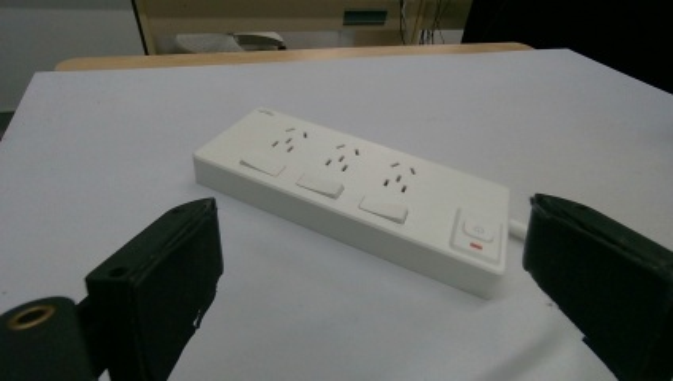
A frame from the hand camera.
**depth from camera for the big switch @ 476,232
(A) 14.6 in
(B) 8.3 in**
B

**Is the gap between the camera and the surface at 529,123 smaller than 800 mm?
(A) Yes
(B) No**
A

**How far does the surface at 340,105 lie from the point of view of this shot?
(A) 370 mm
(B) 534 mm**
A

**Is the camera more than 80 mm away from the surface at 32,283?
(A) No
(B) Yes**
B

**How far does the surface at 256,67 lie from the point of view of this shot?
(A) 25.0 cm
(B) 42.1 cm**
B

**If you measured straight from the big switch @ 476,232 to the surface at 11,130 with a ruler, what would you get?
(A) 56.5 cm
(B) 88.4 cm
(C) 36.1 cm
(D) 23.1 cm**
C

